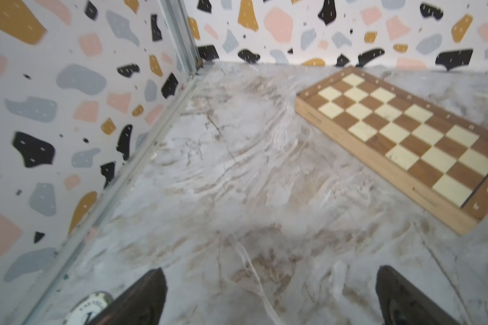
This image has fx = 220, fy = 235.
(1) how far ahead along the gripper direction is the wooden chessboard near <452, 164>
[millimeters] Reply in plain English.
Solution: The axial distance from the jaws to the wooden chessboard near <452, 164> is 128 mm.
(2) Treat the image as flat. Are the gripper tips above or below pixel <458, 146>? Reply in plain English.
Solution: In the image, the gripper tips are below pixel <458, 146>.
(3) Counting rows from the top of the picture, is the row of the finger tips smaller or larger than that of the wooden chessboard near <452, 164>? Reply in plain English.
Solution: The row number is larger for the finger tips.
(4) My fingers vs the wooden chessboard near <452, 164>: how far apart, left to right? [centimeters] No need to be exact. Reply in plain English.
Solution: The horizontal offset in the image from the tool tip to the wooden chessboard near <452, 164> is 18 cm right.
